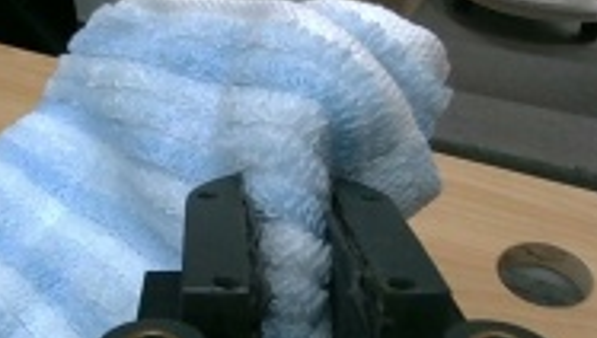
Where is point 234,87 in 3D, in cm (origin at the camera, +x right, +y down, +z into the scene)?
(-1.2, -1.5, 13.0)

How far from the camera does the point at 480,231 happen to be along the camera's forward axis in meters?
0.420

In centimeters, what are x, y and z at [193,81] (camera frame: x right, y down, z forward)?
(-2.2, -1.8, 14.1)

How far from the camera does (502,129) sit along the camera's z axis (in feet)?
4.965

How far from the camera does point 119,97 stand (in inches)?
5.90

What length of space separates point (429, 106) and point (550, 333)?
25.5 cm

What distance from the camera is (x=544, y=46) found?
5.876 feet

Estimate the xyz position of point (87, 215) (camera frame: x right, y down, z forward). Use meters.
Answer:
(-0.043, 0.009, 0.136)

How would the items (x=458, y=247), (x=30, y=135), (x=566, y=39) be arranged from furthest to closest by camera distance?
(x=566, y=39) → (x=458, y=247) → (x=30, y=135)

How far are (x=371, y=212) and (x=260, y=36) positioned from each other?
0.047 m

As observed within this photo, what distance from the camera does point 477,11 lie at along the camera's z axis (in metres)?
1.958

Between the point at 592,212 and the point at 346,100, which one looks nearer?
the point at 346,100

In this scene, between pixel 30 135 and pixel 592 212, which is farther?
pixel 592 212

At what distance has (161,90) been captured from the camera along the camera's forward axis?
14.3 cm

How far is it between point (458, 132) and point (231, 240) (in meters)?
1.462

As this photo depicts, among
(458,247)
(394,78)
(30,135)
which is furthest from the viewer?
(458,247)

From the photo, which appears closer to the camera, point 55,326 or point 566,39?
point 55,326

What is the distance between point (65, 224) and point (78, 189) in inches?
0.42

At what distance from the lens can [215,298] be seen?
7.7 cm

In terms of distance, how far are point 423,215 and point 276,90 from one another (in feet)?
1.049

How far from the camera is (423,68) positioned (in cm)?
14.0

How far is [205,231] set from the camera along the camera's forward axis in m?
0.090

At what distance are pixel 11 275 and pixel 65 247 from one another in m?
0.012
